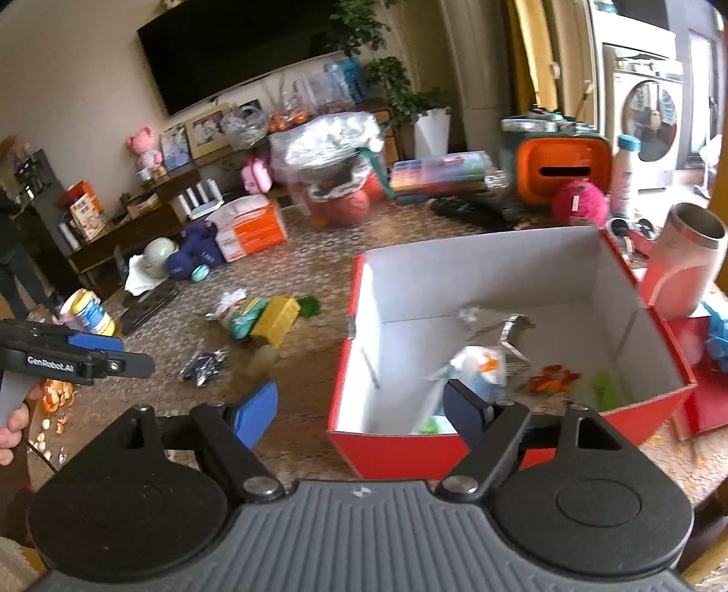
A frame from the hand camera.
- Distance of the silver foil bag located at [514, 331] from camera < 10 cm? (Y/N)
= N
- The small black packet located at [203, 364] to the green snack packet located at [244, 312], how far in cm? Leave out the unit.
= 9.6
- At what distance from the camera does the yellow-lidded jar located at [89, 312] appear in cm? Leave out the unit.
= 53.3
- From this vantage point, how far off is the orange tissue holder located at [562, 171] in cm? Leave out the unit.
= 46.7
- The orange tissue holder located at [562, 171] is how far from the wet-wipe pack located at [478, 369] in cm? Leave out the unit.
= 41.3
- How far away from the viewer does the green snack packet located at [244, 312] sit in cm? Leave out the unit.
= 46.7
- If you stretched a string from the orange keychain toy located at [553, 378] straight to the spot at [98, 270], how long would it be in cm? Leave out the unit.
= 294.2
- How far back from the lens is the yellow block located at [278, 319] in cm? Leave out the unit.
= 44.6
